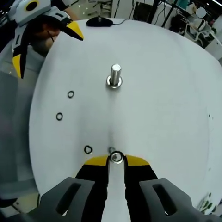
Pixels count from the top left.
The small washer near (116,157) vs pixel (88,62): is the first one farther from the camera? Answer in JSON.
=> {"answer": false}
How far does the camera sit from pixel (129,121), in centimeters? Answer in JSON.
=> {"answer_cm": 20.9}
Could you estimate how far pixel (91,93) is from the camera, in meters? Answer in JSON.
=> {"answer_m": 0.219}
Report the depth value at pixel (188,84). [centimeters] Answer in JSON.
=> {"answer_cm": 24.6}
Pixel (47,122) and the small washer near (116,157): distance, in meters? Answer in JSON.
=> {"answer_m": 0.183}
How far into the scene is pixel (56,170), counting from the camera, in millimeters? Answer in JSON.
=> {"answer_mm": 174}
